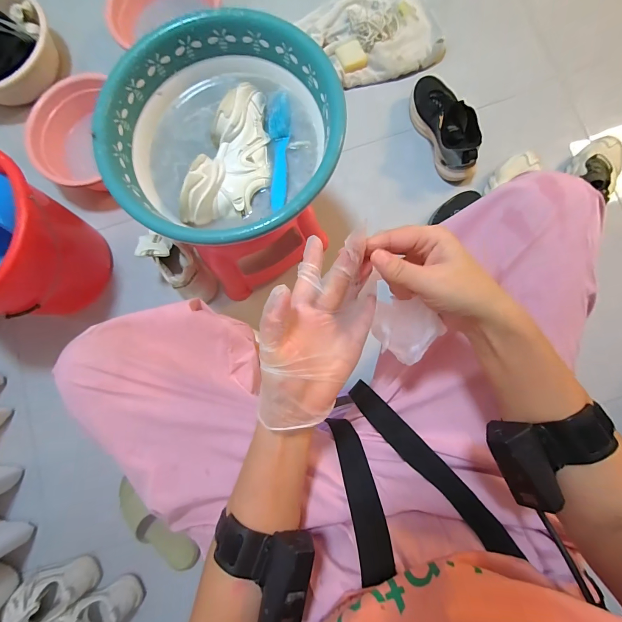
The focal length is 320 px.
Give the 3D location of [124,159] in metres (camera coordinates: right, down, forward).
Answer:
(-0.298, -0.241, 0.501)

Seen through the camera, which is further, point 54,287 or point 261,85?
point 54,287

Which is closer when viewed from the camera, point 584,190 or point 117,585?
point 584,190

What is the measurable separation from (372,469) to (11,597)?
93.8 cm

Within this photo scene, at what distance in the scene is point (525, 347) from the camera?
0.826 feet

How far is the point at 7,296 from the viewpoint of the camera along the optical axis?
0.589 meters

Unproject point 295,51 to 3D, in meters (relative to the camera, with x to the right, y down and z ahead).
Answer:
(-0.026, -0.407, 0.503)

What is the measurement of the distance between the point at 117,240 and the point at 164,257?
0.843 ft

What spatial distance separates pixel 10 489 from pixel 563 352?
1149mm

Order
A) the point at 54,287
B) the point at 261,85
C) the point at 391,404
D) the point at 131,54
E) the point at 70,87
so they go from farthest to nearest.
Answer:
the point at 70,87, the point at 54,287, the point at 261,85, the point at 131,54, the point at 391,404

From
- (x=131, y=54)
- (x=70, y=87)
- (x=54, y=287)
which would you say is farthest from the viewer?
(x=70, y=87)

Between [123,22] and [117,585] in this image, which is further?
[123,22]

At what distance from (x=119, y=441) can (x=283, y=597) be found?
234 millimetres

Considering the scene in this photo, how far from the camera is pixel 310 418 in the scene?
27.2 cm

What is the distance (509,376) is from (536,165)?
73.4cm

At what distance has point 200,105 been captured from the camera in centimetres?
57.9

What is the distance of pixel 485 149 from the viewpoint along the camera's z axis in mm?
822

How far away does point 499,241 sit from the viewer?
0.348 meters

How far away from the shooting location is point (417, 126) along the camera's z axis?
852 mm

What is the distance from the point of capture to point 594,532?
0.254 metres

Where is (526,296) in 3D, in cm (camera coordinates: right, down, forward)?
(21.9, -1.5, 33.2)

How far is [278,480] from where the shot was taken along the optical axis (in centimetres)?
27.6

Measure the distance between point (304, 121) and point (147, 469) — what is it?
0.565 meters
